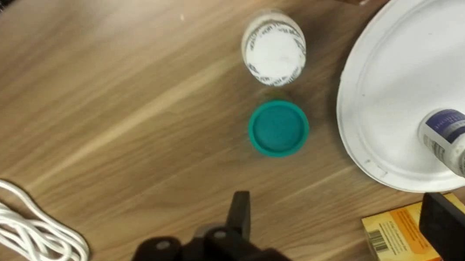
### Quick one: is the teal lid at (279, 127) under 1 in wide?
No

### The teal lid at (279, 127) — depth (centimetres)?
Around 27 cm

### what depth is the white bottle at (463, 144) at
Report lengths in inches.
Around 11 in

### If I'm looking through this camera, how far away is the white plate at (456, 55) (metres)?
Around 0.30 m

